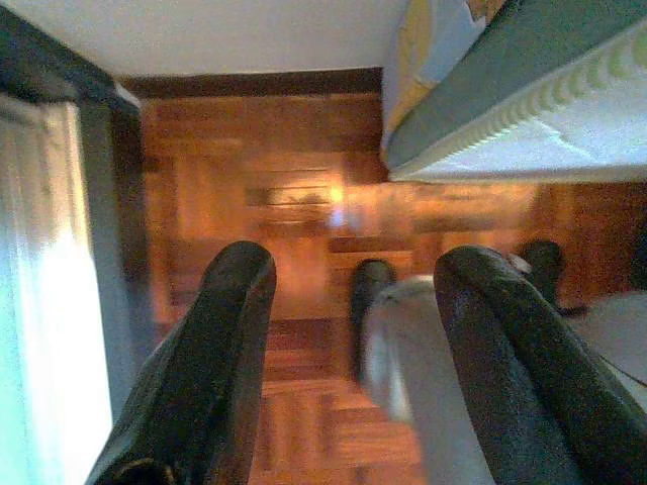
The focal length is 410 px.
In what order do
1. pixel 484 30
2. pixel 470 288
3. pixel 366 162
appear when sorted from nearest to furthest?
pixel 470 288 < pixel 484 30 < pixel 366 162

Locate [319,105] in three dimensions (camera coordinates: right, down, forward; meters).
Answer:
(-0.011, -0.205, 0.618)

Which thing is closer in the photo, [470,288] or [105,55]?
[470,288]

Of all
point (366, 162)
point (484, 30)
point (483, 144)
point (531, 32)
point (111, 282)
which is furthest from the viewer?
point (366, 162)

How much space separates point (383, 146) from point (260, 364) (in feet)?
1.801

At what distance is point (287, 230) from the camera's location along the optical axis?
641 millimetres

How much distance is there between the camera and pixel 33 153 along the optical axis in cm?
48.4

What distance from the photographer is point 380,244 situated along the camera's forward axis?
645mm

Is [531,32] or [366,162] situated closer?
[531,32]

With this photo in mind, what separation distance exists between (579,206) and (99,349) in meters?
0.727

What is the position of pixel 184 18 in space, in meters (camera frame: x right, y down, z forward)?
(-0.135, -0.211, 0.386)

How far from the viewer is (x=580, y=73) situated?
0.533ft

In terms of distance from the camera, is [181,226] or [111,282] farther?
[181,226]

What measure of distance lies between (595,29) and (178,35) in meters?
0.395

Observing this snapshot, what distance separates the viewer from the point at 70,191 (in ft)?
1.660

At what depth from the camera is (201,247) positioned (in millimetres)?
641

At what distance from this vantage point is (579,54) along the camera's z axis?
0.524 feet

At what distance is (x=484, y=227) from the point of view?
64.5cm

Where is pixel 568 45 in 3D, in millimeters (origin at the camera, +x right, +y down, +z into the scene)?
(97, -79, 165)

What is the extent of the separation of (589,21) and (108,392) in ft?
2.003

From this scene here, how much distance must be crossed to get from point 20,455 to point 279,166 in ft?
1.592

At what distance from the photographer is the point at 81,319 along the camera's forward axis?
0.516 m

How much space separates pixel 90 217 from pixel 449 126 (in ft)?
1.472
